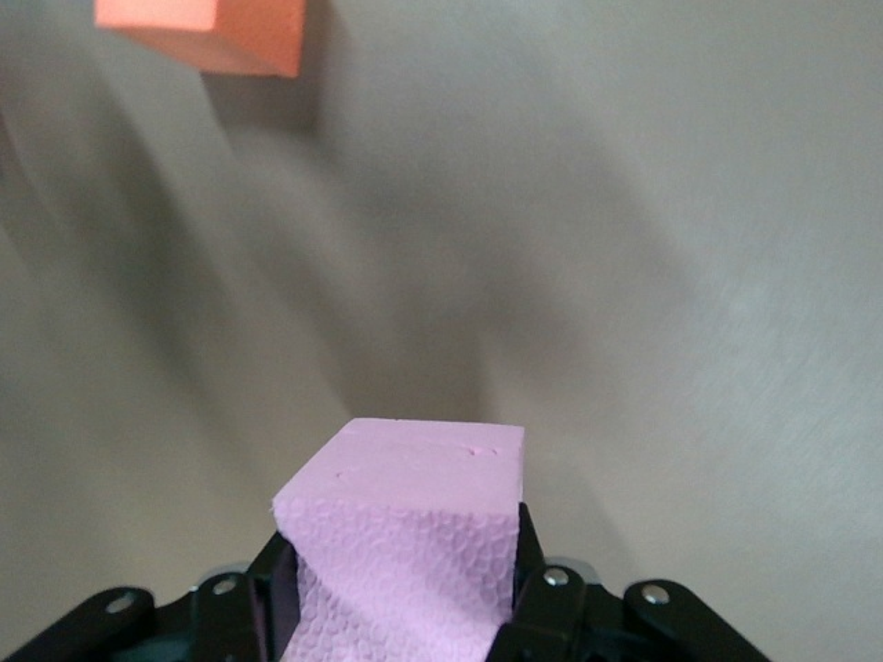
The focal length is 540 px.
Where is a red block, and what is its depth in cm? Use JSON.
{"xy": [253, 37], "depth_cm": 22.7}
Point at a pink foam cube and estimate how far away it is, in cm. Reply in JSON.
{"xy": [396, 517], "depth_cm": 12.1}
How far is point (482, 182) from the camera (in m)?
0.24
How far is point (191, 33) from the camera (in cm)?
21.5
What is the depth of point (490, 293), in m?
0.24
